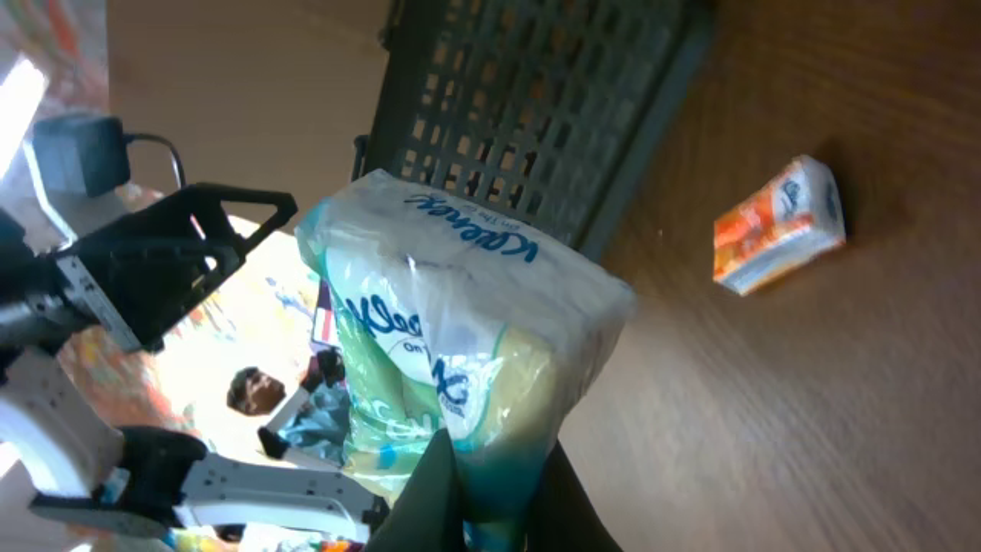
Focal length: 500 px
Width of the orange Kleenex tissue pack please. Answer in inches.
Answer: 2.0 inches
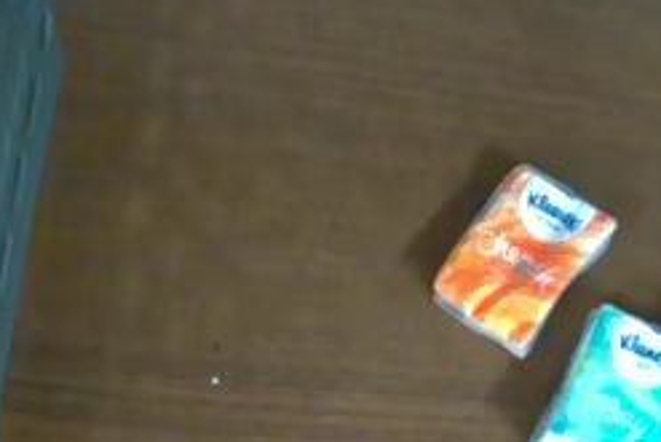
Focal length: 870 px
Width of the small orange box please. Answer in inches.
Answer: 2.0 inches
